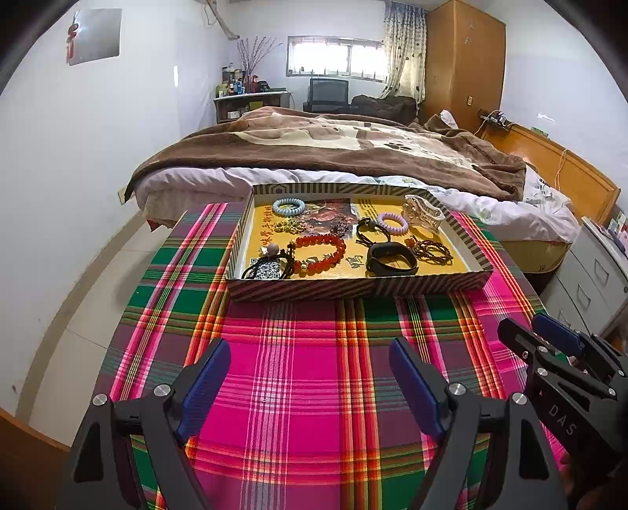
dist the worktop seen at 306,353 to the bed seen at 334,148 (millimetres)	839
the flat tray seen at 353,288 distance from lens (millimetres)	241
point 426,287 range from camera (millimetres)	252
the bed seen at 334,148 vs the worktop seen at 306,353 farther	bed
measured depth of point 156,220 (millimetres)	684
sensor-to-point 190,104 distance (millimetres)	1517
